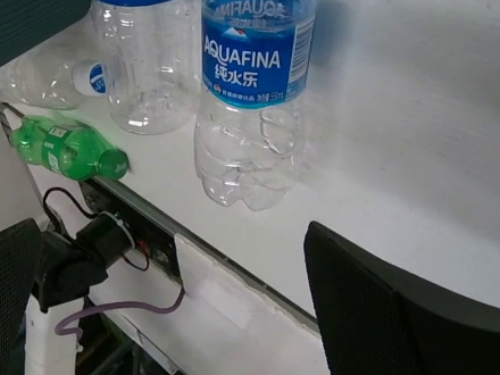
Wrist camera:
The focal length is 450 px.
(1) To grasp the green bottle, what opening width is needed, in centimeters? Round it.
Solution: From the image, the width of the green bottle is estimated at 6 centimeters.
